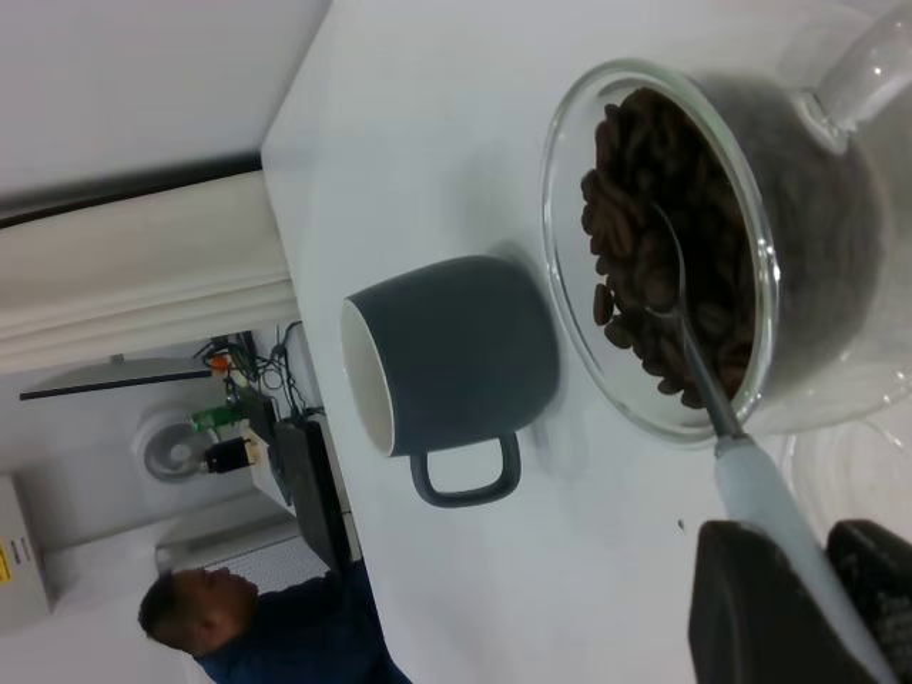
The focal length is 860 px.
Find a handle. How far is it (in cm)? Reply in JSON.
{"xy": [777, 522], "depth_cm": 12.3}
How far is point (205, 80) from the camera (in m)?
0.700
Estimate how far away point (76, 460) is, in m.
2.997
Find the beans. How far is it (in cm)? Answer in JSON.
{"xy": [661, 250], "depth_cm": 20.0}
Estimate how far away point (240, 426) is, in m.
2.602
